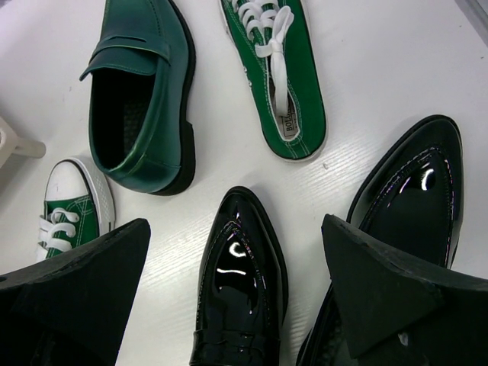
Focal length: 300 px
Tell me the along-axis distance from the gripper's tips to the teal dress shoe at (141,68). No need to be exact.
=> 21 cm
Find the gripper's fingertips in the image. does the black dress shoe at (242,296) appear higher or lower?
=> lower
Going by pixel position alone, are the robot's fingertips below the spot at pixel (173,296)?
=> no
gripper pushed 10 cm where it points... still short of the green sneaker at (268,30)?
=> yes
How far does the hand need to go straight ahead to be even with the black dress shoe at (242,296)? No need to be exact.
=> 2 cm
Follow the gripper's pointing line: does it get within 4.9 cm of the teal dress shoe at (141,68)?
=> no
